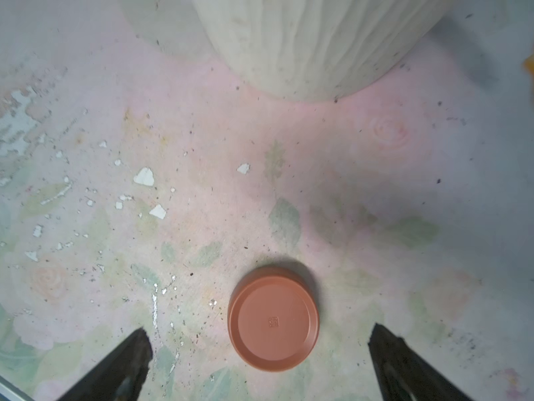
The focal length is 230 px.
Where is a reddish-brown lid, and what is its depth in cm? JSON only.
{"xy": [273, 315], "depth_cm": 20.0}
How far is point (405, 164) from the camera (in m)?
0.21
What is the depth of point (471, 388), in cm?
20.7
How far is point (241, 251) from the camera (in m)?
0.22
